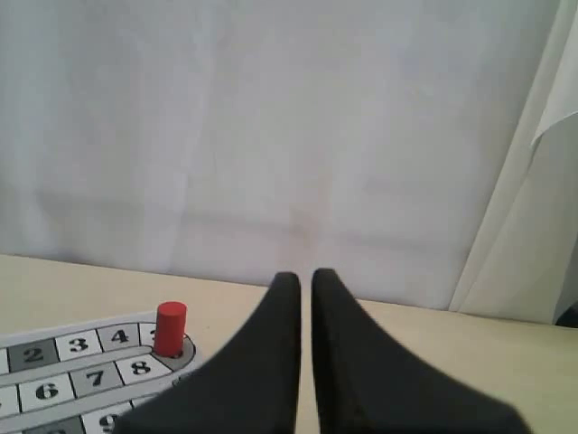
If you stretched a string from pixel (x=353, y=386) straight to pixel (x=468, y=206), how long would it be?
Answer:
It's about 71.1 centimetres.
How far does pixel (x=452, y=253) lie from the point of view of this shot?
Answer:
Maybe 73.9 centimetres.
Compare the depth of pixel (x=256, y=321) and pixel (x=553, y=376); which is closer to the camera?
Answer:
Pixel (x=256, y=321) is nearer the lens.
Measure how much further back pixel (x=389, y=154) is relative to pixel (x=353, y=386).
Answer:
62.8 centimetres more distance.
